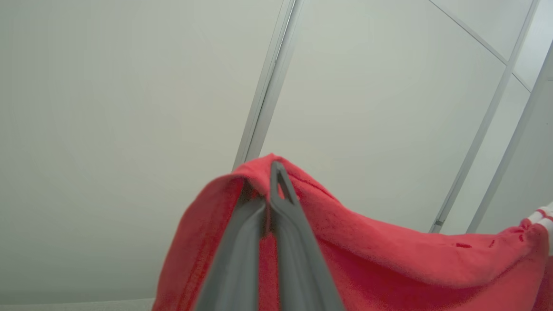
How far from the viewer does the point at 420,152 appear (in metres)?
0.950

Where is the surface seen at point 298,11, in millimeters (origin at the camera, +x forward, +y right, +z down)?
(604, 59, -383)

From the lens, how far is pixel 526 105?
1.095 m

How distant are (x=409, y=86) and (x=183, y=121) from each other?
77.7 cm

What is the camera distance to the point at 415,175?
97.9cm

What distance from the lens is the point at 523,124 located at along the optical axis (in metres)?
1.054

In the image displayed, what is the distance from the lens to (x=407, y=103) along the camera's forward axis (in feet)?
2.779

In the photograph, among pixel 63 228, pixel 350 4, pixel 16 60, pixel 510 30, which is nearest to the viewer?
pixel 16 60

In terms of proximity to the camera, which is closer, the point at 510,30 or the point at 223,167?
the point at 223,167

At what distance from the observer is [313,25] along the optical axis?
24.87 inches

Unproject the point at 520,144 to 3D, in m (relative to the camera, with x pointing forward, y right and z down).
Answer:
(1.082, 1.184, -0.052)

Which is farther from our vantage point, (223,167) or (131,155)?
(223,167)

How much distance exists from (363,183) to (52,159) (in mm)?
913

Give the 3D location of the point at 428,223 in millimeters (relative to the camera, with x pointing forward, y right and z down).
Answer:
(1117, 736, 330)

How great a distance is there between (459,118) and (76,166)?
52.98 inches

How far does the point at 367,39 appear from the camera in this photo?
27.97 inches

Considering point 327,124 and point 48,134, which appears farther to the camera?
point 327,124

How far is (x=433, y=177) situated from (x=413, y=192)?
4.96 inches

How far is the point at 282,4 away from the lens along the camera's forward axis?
1.932ft

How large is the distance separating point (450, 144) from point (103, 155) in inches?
50.12

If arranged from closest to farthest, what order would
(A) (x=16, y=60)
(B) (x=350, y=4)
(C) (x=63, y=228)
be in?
1. (A) (x=16, y=60)
2. (C) (x=63, y=228)
3. (B) (x=350, y=4)

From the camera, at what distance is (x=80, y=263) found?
56.3cm

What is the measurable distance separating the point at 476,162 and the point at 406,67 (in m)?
0.686
